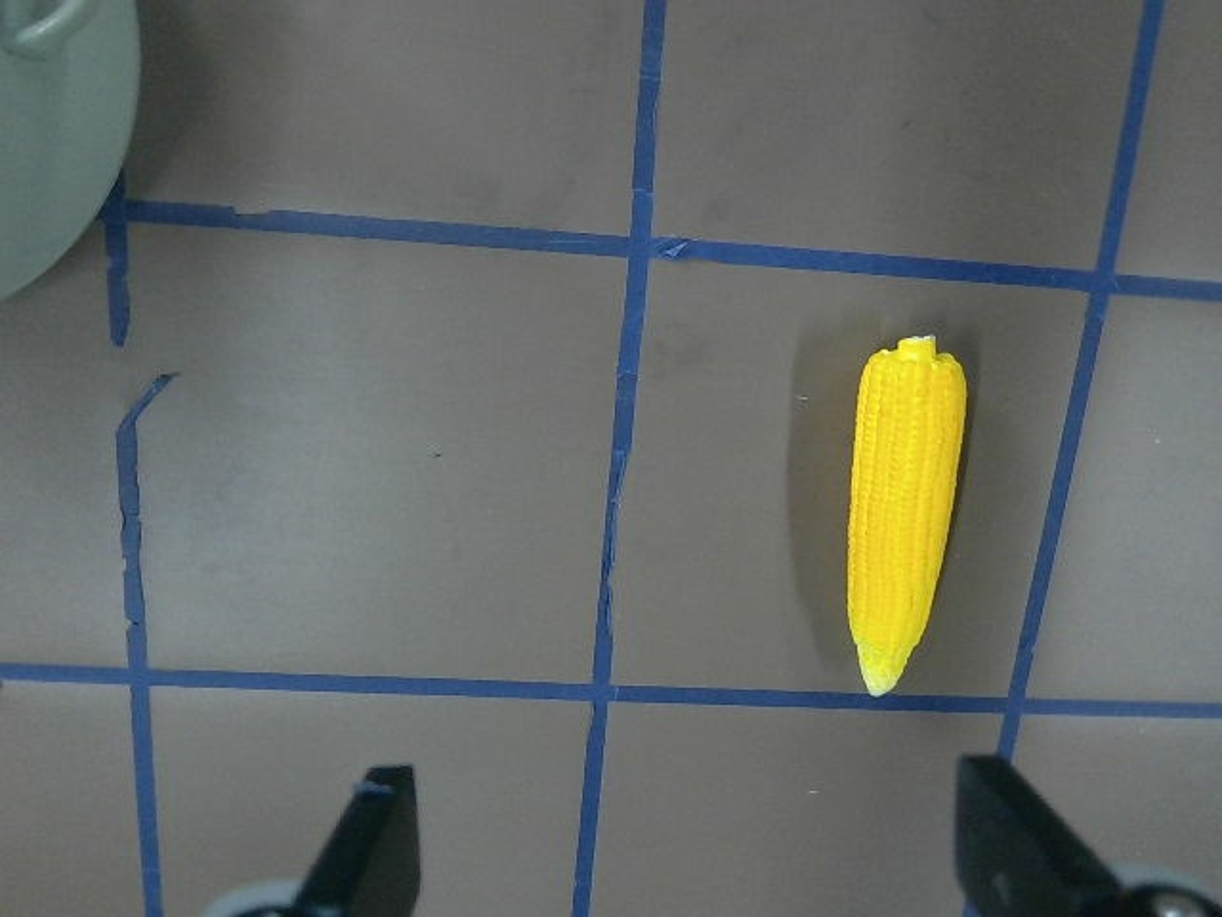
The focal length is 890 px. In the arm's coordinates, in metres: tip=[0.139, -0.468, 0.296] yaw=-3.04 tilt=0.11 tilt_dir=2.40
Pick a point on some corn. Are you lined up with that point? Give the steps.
Corn: at (913, 386)
Going straight down, the gripper lands at: (599, 466)
Offset right in the picture ≈ 0.146 m
Offset up in the picture ≈ 0.041 m
Picture right, in the arm's axes = (cos(yaw), sin(yaw)) = (cos(-3.04), sin(-3.04)) = (-0.995, -0.101)
Picture up, in the arm's axes = (-sin(yaw), cos(yaw)) = (0.101, -0.995)
Move = offset right · picture right + offset up · picture up = 0.146 · (-0.995, -0.101) + 0.041 · (0.101, -0.995) = (-0.141, -0.056) m
Goal = tip + move = (0.139, -0.468) + (-0.141, -0.056) = (-0.002, -0.524) m
Length of the move = √((-0.141)² + (-0.056)²) = 0.152 m
Lined up (within 0.02 m)? 0.152 ≥ 0.02, so no
